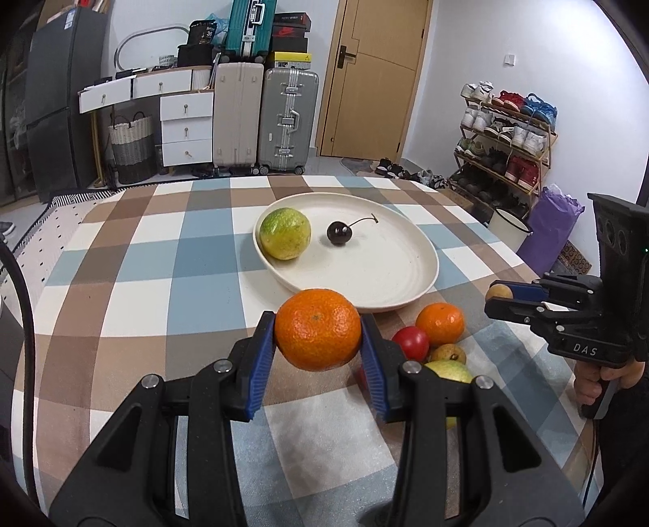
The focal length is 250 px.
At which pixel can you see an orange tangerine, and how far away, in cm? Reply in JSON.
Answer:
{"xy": [319, 341], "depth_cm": 9.9}

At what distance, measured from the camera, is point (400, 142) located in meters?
2.302

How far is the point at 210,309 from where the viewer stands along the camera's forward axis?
189mm

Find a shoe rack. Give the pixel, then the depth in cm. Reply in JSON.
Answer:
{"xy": [507, 138], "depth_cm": 102.0}

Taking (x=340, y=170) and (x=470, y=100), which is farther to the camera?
(x=340, y=170)

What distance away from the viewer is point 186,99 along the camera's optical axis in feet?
3.776

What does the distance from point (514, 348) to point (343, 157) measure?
7.606 ft

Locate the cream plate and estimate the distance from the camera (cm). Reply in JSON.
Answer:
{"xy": [365, 280], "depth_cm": 24.4}

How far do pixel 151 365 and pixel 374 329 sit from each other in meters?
0.155

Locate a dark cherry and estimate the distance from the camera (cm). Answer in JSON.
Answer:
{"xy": [340, 233], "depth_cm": 26.8}

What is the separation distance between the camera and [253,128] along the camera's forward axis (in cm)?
142.7

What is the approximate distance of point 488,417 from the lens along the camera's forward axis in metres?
0.049

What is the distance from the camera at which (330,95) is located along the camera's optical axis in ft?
6.043

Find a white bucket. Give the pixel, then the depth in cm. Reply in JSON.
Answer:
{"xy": [509, 227], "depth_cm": 96.6}

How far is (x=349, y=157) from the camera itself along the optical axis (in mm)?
2290

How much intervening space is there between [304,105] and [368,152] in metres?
1.073

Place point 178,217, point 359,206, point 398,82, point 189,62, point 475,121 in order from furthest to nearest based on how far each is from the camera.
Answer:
point 398,82 > point 475,121 > point 189,62 > point 359,206 > point 178,217

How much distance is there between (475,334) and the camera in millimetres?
202

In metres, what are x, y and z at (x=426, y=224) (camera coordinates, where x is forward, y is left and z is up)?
(0.373, -0.176, 0.046)

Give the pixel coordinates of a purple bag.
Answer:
(554, 231)

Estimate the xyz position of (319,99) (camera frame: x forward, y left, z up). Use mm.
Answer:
(1849, -16, 1316)

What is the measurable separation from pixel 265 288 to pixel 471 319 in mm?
211

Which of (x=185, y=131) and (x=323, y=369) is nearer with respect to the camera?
(x=323, y=369)
